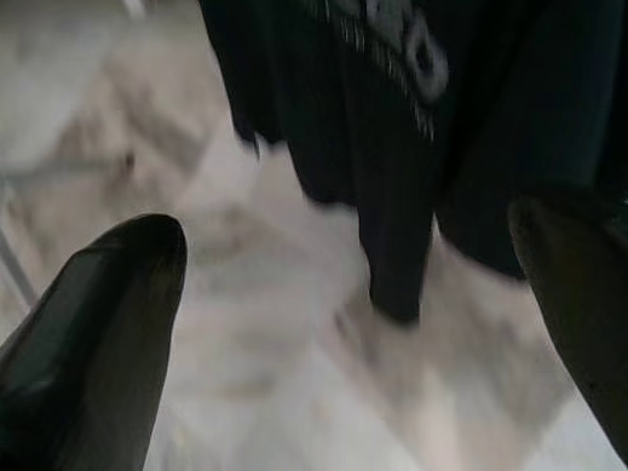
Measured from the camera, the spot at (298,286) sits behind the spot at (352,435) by 10.5 cm.
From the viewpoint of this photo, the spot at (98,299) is 6.4 cm away.
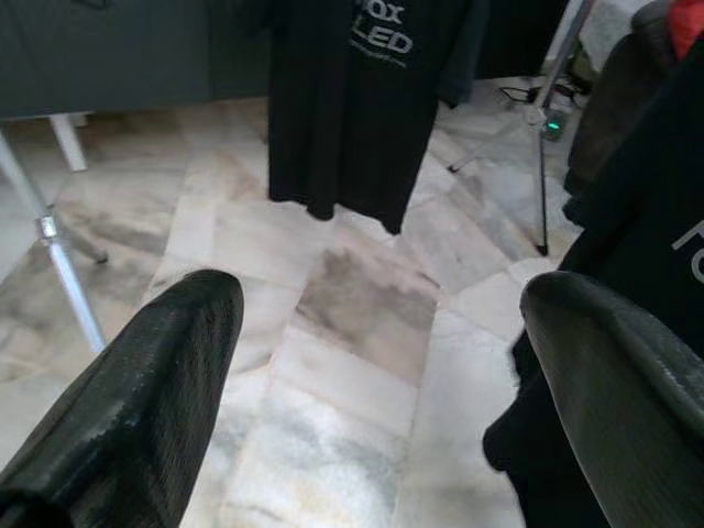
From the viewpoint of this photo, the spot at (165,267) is 102.3 cm away.
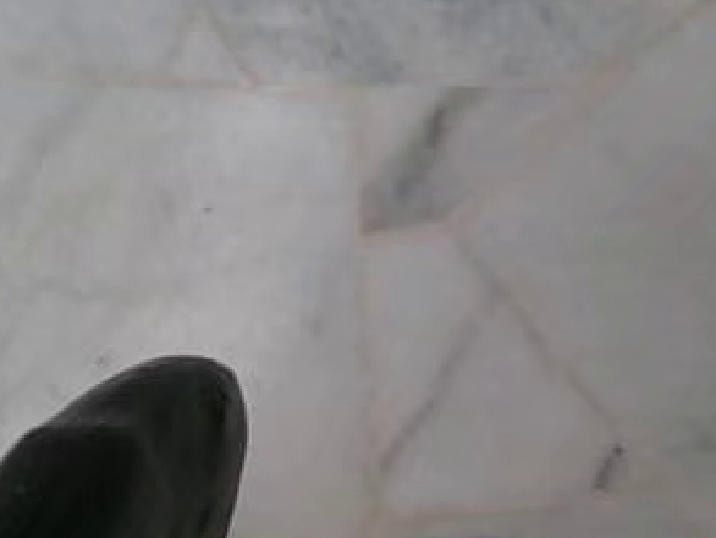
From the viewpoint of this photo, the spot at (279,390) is 68.5 cm away.
